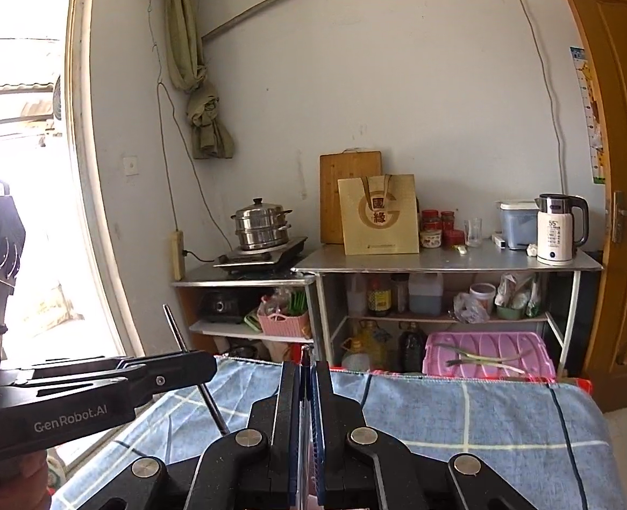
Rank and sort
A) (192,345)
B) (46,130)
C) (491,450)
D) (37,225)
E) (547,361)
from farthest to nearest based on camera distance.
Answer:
(37,225), (46,130), (192,345), (547,361), (491,450)

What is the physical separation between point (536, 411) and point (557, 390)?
7.0cm

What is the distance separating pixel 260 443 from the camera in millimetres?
69

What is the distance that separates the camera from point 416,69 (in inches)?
52.32

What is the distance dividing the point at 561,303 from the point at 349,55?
1.49m

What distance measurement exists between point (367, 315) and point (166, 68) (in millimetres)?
1624

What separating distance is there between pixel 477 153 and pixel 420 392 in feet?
4.05

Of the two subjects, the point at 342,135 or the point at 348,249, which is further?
the point at 342,135

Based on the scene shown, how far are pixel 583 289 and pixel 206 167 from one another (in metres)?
1.89

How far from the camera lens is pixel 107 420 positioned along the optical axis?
0.294 ft

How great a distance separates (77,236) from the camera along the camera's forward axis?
1.22 m

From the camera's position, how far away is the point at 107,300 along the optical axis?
4.065 ft

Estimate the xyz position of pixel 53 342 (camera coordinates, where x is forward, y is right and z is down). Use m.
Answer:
(2.578, -2.714, 0.843)

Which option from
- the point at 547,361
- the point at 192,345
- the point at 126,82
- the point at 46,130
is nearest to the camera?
the point at 547,361

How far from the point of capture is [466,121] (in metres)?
1.31

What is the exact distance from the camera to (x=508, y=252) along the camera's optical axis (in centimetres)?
116.0

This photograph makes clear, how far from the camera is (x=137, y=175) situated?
1.32 metres

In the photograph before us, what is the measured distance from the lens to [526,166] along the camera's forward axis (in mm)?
1253

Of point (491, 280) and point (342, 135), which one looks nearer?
point (491, 280)

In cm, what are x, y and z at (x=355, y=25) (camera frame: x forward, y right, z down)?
(136.0, 22.0, -116.0)

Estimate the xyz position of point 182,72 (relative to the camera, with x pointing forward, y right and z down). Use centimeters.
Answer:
(143.8, -66.3, -96.8)

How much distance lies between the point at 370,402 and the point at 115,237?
1229 mm
